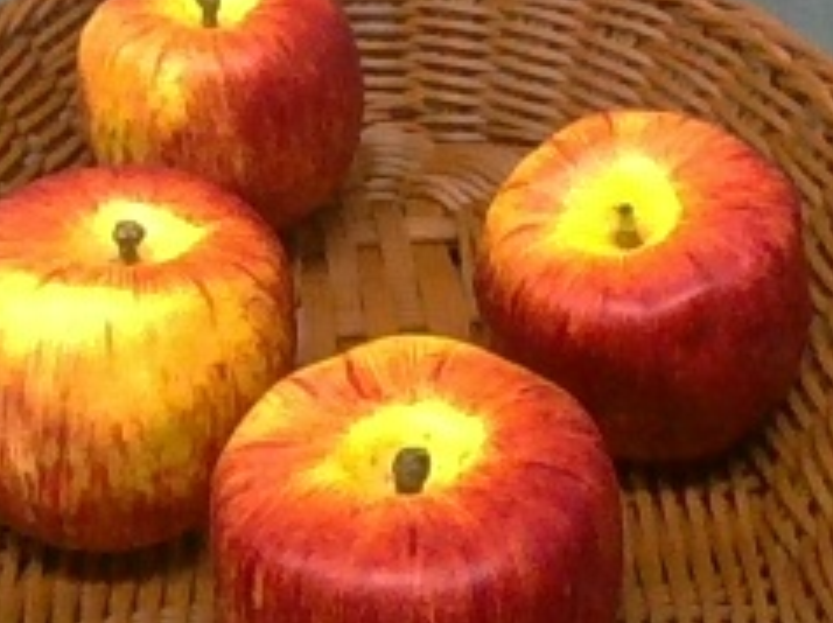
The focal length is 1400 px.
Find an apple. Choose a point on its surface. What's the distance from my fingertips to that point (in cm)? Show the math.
Where the fingertips would meet: pixel (453, 447), depth ~ 10.2 cm
Apple: pixel (414, 502), depth ~ 20.5 cm
Ahead = object depth - fingertip depth = 20.5 - 10.2 = 10.3 cm
Right of the fingertips ~ 0.3 cm
Down from the fingertips ~ 3.0 cm
Distance = sqrt(ahead**2 + right**2 + down**2) = sqrt(10.3**2 + 0.3**2 + 3.0**2) = 10.7 cm
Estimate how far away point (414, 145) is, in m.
0.412
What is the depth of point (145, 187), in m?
0.281
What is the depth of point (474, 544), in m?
0.200
